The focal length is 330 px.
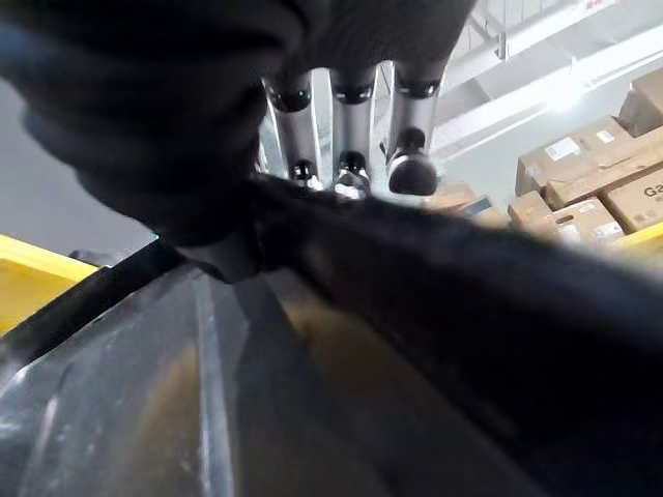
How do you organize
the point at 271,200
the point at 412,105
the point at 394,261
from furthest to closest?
the point at 412,105, the point at 271,200, the point at 394,261

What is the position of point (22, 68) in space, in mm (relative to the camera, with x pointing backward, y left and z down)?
(-54, 50, -33)

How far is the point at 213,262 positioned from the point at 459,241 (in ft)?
0.27

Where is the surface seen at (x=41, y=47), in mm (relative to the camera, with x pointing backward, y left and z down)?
(-51, 44, -34)

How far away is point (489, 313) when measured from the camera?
9.1 centimetres

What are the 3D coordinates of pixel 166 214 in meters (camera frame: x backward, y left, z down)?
(-0.091, 0.042, -0.014)

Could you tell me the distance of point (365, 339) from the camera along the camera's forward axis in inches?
3.97

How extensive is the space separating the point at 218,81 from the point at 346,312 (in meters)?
0.07

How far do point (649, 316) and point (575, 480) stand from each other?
56mm

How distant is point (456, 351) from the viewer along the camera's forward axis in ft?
0.30

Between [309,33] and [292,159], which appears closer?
[309,33]

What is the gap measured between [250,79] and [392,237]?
1.91 inches

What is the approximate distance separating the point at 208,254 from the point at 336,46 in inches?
2.92

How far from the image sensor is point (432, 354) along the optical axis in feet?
0.28

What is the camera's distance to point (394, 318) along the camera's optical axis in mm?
87

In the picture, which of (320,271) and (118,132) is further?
(320,271)

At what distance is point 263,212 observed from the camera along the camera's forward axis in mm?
118

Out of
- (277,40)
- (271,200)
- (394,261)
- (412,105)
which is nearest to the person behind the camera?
(277,40)

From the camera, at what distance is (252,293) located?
138 millimetres

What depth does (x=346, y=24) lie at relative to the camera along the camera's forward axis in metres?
0.08

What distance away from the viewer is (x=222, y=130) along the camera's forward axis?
7.2cm

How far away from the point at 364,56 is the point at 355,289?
0.09 meters

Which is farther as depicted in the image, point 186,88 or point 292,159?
point 292,159
